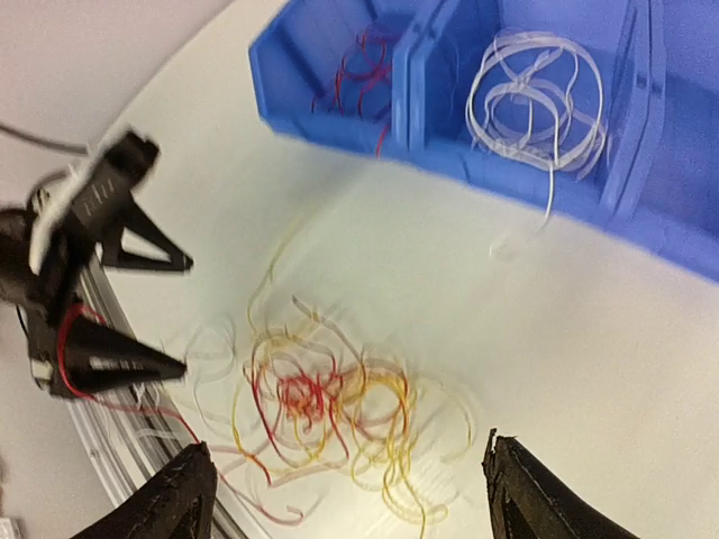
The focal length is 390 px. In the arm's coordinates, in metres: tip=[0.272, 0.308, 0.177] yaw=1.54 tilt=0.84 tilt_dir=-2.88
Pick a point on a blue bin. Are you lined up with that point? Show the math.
Blue bin: at (316, 36)
Going straight down, the gripper lands at: (431, 420)
Gap right in the image ≈ -0.070 m
Gap up in the image ≈ 0.350 m
Image right, in the arm's axes = (cos(yaw), sin(yaw)) = (cos(1.54), sin(1.54)) = (0.031, 1.000)
Image up, in the arm's axes = (-sin(yaw), cos(yaw)) = (-1.000, 0.031)
Move = gap right · image right + gap up · image up = -0.070 · (0.031, 1.000) + 0.350 · (-1.000, 0.031) = (-0.352, -0.059) m
Target = tip + move = (0.272, 0.308) + (-0.352, -0.059) = (-0.080, 0.249) m
Length of the move = √((-0.352)² + (-0.059)²) = 0.357 m
Lined up (within 0.02 m)? 0.357 ≥ 0.02, so no
